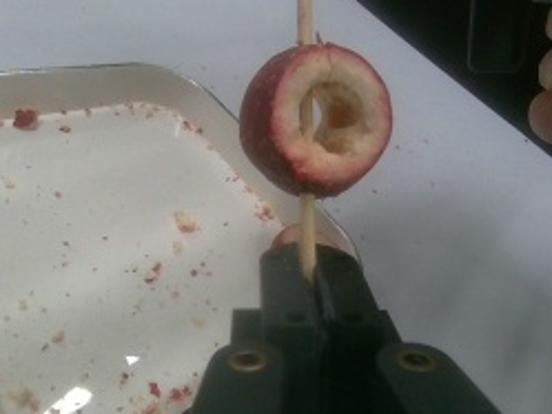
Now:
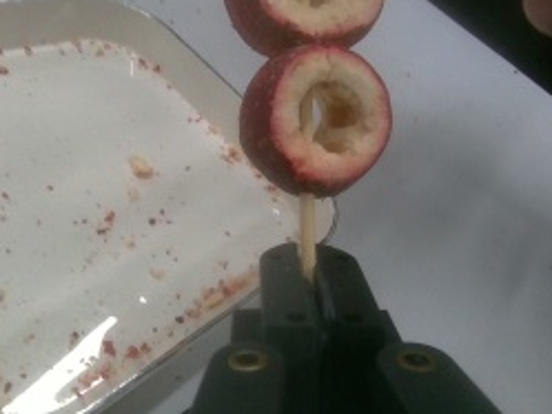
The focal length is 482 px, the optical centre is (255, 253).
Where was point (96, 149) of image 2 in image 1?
[145, 203]
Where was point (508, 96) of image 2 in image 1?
[520, 163]
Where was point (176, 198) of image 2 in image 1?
[215, 251]
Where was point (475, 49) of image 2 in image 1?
[488, 118]
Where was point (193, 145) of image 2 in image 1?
[231, 202]
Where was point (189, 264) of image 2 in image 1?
[226, 314]
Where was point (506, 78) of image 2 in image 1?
[517, 146]
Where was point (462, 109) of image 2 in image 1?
[476, 175]
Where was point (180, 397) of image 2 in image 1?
out of view
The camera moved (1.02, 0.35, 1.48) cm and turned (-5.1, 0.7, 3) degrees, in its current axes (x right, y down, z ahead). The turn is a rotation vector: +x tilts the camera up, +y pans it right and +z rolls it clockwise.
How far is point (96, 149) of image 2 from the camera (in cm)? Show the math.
Same point in image 1: (145, 203)
Lens distortion: small
With the camera's turn undone = (145, 203) rotated by (5.1, -0.7, -3) degrees = (134, 165)
Shift in x = 134 - 96 = 38 px
Pixels from centre = 134 - 255 = -121 px
Depth = (focal length * move right - pixels from centre * move ahead) / shift = (482 * 1.02 - (-121) * 1.48) / 38 = (491.64 - (-179.08)) / 38 = 670.72 / 38 = 17.7 cm
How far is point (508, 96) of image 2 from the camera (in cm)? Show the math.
Same point in image 1: (520, 163)
Lens distortion: small
With the camera's turn undone = (520, 163) rotated by (5.1, -0.7, -3) degrees = (512, 105)
Shift in y = 105 - 96 = 9 px, too small to triangulate
Depth by eye: about 37.7 cm
